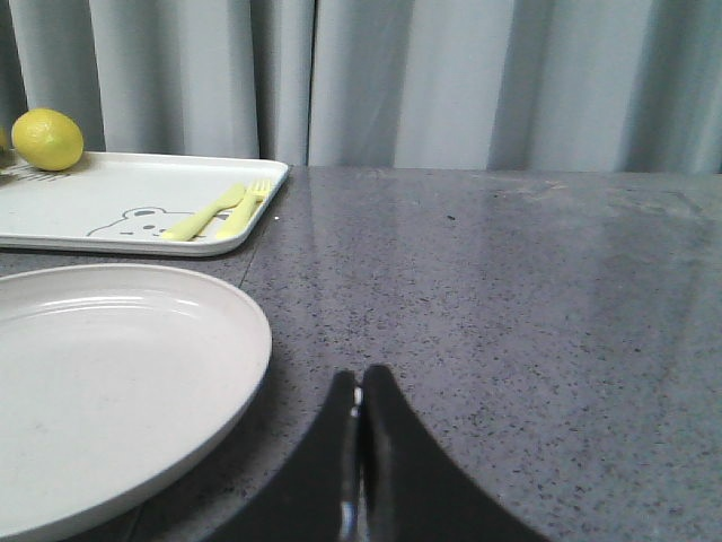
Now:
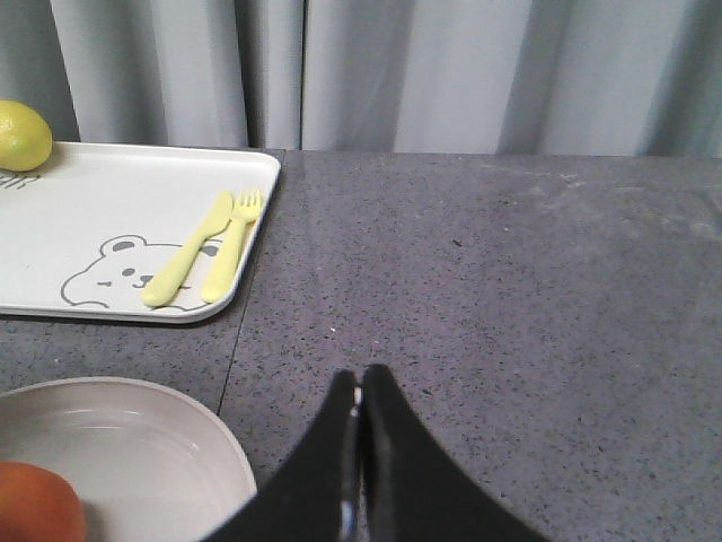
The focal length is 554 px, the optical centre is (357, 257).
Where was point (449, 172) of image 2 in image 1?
[443, 178]
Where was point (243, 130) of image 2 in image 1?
[255, 148]
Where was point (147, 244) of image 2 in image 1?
[166, 212]
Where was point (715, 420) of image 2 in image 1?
[696, 319]
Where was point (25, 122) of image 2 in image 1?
[61, 124]
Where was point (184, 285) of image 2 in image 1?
[199, 235]
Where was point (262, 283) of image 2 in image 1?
[271, 237]
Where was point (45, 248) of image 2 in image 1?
[73, 213]
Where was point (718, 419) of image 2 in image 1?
[699, 319]
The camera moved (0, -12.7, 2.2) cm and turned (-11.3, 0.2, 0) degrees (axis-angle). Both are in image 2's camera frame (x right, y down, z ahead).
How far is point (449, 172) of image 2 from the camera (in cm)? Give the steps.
Match in image 1: (443, 178)
Lens distortion: small
With the camera's turn undone = (443, 178) rotated by (11.3, -0.2, 0) degrees = (445, 62)
Disparity in y = 62 - 172 = -110 px
Pixels from centre = 62 - 257 = -195 px
Depth = (focal length * move down - pixels from centre * move ahead) / disparity = (554 * (-12.7) - (-195) * 2.2) / (-110) = (-7035.8 - (-429)) / (-110) = -6606.8 / (-110) = 60.1 cm
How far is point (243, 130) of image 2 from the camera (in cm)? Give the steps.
Match in image 1: (255, 148)
Lens distortion: small
With the camera's turn undone = (255, 148) rotated by (11.3, -0.2, 0) degrees = (247, 28)
Disparity in y = 28 - 130 = -102 px
Pixels from centre = 28 - 257 = -229 px
Depth = (focal length * move down - pixels from centre * move ahead) / disparity = (554 * (-12.7) - (-229) * 2.2) / (-102) = (-7035.8 - (-503.8)) / (-102) = -6532 / (-102) = 64.0 cm
